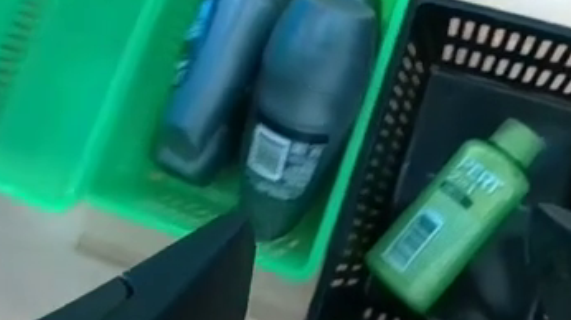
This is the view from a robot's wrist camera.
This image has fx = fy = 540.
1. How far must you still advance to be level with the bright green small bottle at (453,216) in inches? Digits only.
4.7
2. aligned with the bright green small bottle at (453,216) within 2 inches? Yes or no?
no
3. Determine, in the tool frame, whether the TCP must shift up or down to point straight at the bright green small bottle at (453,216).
down
